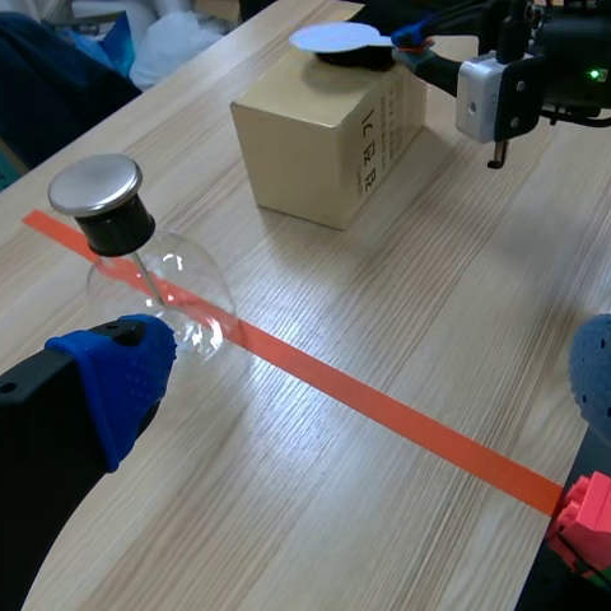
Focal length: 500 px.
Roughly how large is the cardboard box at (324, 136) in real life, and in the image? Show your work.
Real size ≈ 12.5 cm
Edge pixels: (311, 220), (335, 66)
Size in pixels = √((335 - 311)² + (220 - 66)²) = 156 px
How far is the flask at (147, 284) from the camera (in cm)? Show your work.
Real size ≈ 15.1 cm
Edge pixels: (60, 174), (207, 359)
Size in pixels = √((207 - 60)² + (359 - 174)²) = 236 px
Distance from the camera = focal length · real size / size in pixels = 500 · 15.1 / 236 = 32.0 cm
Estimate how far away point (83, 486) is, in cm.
8.7
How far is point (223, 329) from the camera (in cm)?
35.9
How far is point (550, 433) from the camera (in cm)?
31.5
